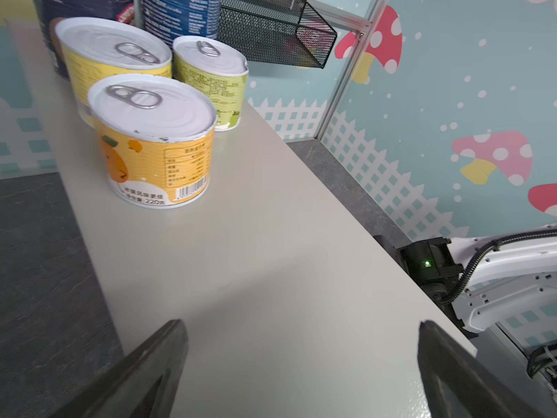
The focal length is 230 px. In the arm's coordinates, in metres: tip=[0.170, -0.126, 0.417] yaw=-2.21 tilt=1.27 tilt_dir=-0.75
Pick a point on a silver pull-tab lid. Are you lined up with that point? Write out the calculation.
Silver pull-tab lid: pixel (126, 48)
Spot straight below the gripper: (261, 373)
Gap right in the image ≈ -0.149 m
Gap up in the image ≈ 0.189 m
Image right, in the arm's axes = (cos(yaw), sin(yaw)) = (cos(-2.21), sin(-2.21)) = (-0.597, -0.803)
Image up, in the arm's axes = (-sin(yaw), cos(yaw)) = (0.803, -0.597)
Move = gap right · image right + gap up · image up = -0.149 · (-0.597, -0.803) + 0.189 · (0.803, -0.597) = (0.241, 0.007) m
Goal = tip + move = (0.170, -0.126) + (0.241, 0.007) = (0.411, -0.119) m
Length of the move = √(0.241² + 0.007²) = 0.241 m
Lined up (within 0.02 m)? 0.241 ≥ 0.02, so no
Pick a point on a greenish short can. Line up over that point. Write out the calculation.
Greenish short can: pixel (210, 66)
Spot straight below the gripper: (261, 373)
Gap right in the image ≈ -0.090 m
Gap up in the image ≈ 0.218 m
Image right, in the arm's axes = (cos(yaw), sin(yaw)) = (cos(-2.21), sin(-2.21)) = (-0.597, -0.803)
Image up, in the arm's axes = (-sin(yaw), cos(yaw)) = (0.803, -0.597)
Move = gap right · image right + gap up · image up = -0.090 · (-0.597, -0.803) + 0.218 · (0.803, -0.597) = (0.229, -0.058) m
Goal = tip + move = (0.170, -0.126) + (0.229, -0.058) = (0.399, -0.184) m
Length of the move = √(0.229² + (-0.058)²) = 0.236 m
Already lined up (within 0.02 m)? 0.236 ≥ 0.02, so no
